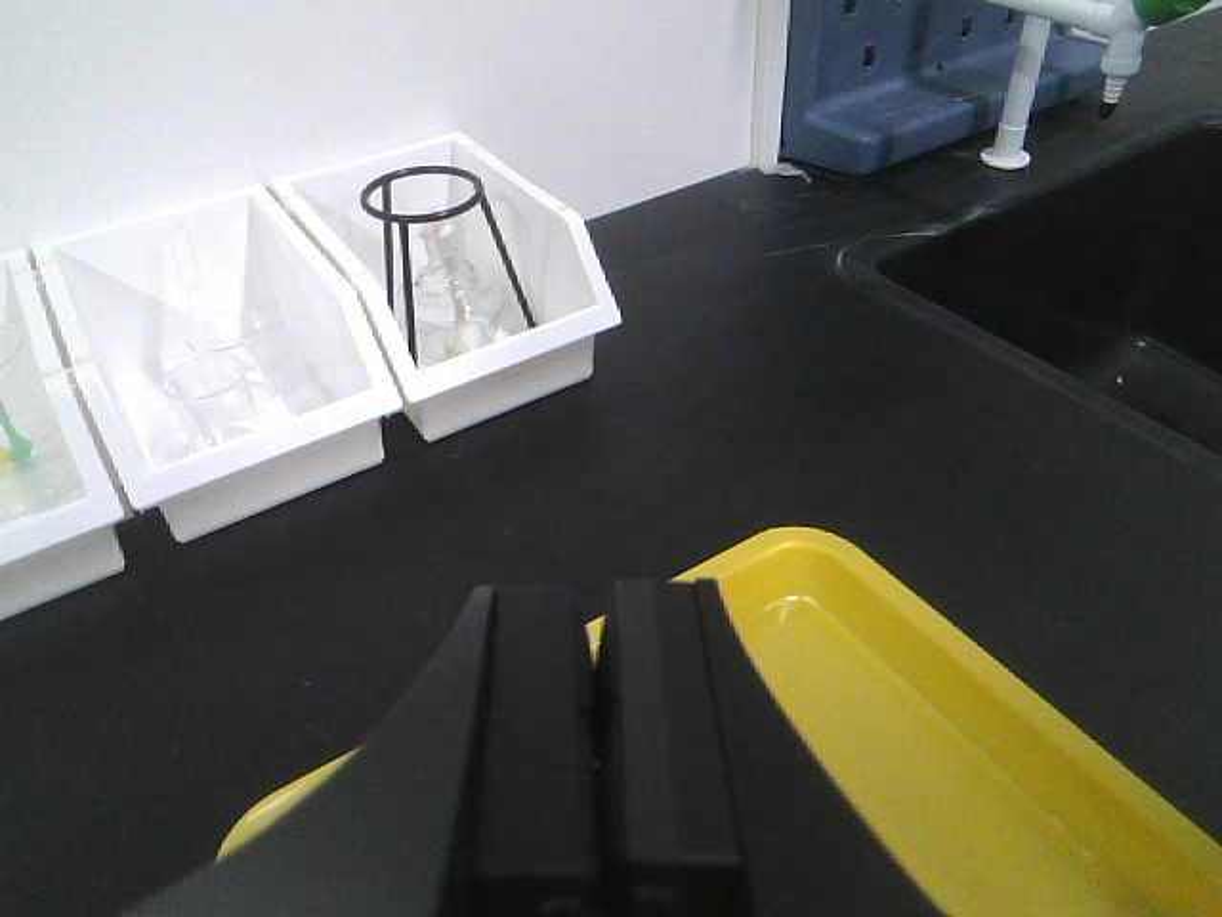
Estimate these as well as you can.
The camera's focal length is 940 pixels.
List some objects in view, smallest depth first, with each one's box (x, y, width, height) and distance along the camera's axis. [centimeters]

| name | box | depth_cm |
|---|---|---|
| yellow plastic tray | [223, 527, 999, 390] | 40.0 |
| white plastic bin | [273, 134, 348, 307] | 63.7 |
| black metal ring stand | [361, 164, 176, 201] | 64.4 |
| white plastic bin | [34, 187, 365, 354] | 66.5 |
| blue plastic panel | [781, 0, 321, 174] | 91.8 |
| black sink | [876, 122, 346, 331] | 96.0 |

